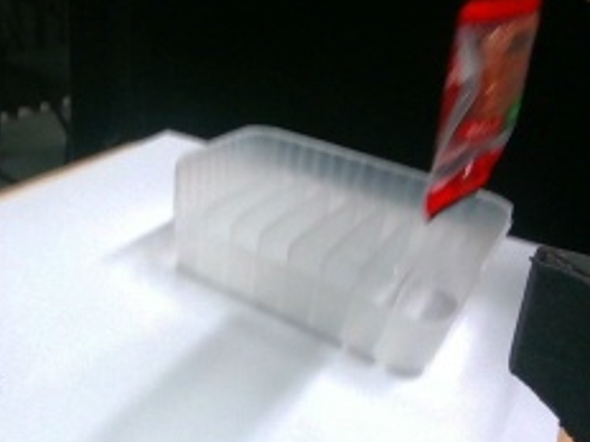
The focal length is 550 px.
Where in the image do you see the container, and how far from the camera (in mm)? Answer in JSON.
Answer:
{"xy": [334, 247], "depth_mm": 410}

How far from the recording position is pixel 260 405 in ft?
1.111

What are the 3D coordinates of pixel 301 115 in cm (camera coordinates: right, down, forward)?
(0.7, -18.0, 96.9)

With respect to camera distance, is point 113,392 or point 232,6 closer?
point 113,392

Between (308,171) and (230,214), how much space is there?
101mm

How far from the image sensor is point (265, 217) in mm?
449

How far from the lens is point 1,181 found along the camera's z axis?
185.6 centimetres

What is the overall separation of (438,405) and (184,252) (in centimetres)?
21.6

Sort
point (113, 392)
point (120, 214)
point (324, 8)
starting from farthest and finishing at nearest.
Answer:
point (324, 8)
point (120, 214)
point (113, 392)

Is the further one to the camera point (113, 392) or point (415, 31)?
point (415, 31)

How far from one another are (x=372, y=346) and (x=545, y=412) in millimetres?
115

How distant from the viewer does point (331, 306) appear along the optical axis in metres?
0.389

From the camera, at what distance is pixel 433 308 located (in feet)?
1.472

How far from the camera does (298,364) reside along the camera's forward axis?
379mm

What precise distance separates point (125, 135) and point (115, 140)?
6.1cm

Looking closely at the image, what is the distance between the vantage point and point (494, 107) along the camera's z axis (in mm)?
291

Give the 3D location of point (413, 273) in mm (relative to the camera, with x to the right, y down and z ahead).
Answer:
(96, 44, 486)

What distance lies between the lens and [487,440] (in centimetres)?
35.2

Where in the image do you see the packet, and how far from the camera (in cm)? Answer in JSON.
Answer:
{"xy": [479, 82], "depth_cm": 28.2}
